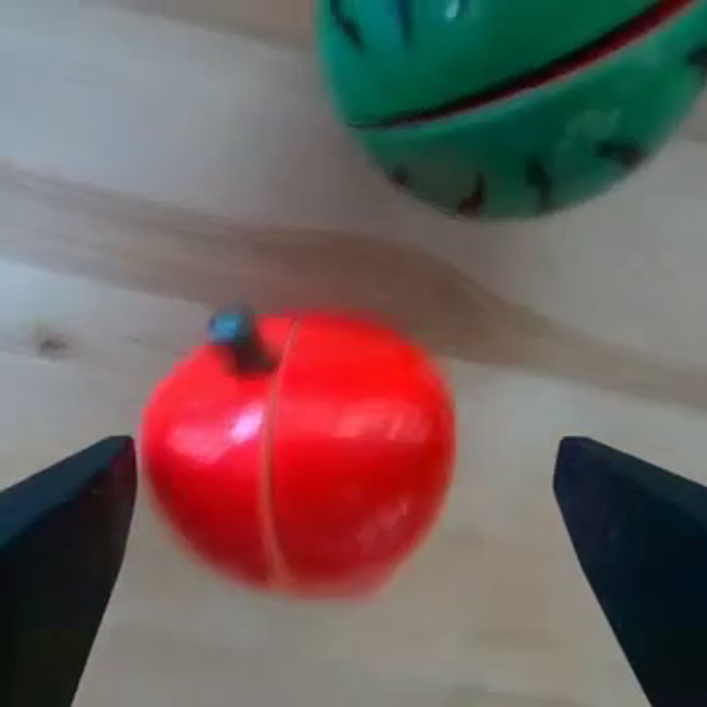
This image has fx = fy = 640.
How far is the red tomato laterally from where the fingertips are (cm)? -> left by 1 cm
